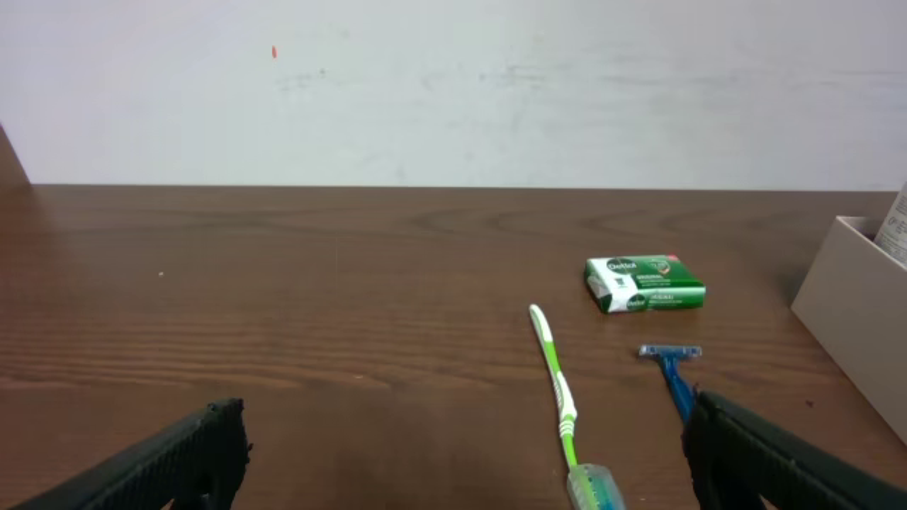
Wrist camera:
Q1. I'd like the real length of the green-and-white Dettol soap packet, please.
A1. About 9.3 cm.

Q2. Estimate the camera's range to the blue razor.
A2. About 33.8 cm.

